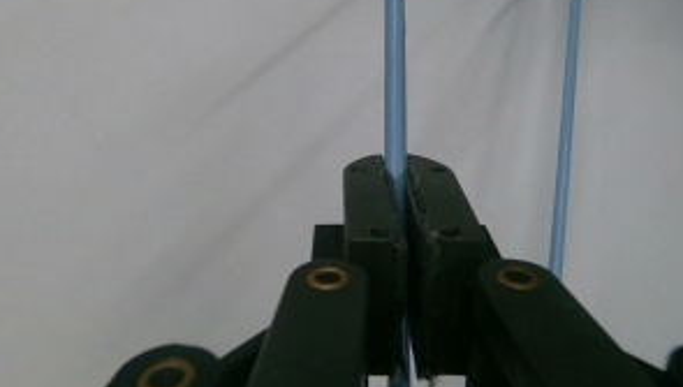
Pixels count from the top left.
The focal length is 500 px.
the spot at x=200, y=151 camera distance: 21.5 centimetres.
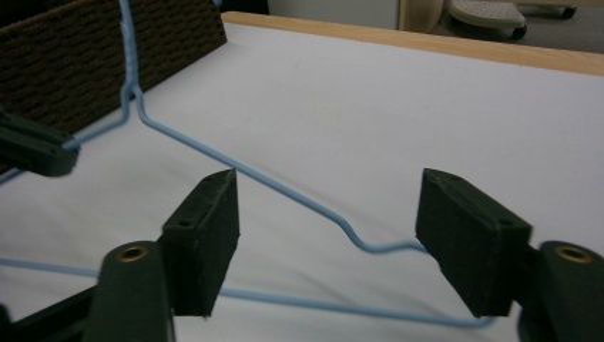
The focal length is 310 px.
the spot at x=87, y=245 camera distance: 25.4 centimetres.
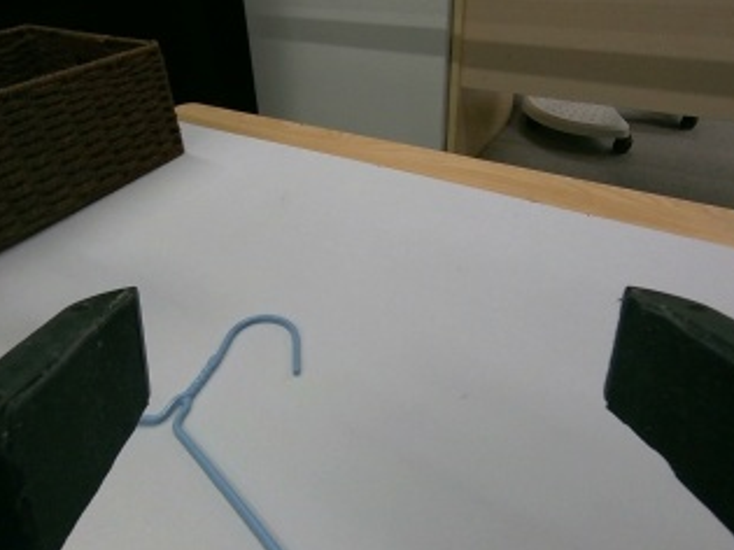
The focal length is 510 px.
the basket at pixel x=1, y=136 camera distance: 39.3 centimetres.
